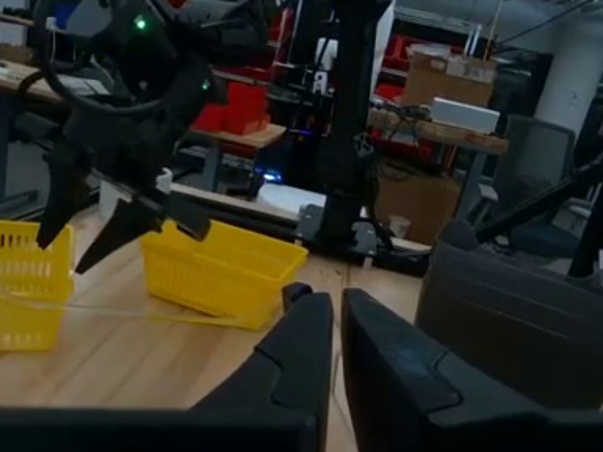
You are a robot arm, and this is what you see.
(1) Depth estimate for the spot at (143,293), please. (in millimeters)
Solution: 515 millimeters
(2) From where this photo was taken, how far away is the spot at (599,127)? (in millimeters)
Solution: 4340 millimeters
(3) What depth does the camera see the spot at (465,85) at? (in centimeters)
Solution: 229.3 centimeters
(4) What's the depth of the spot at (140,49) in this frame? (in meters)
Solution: 0.392 meters
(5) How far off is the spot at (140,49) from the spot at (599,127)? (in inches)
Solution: 189.8 inches
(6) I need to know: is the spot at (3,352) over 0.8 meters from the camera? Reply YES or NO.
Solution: NO
